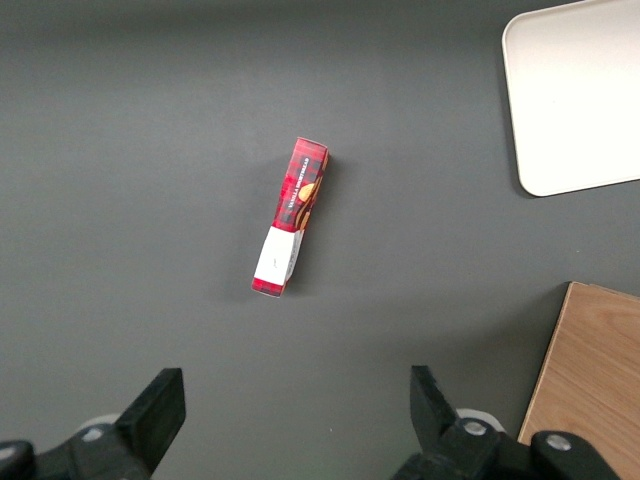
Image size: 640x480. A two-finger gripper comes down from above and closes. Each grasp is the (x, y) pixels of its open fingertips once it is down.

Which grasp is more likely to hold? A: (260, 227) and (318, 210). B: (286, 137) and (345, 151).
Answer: A

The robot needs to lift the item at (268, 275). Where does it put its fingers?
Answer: [[270, 212], [309, 226]]

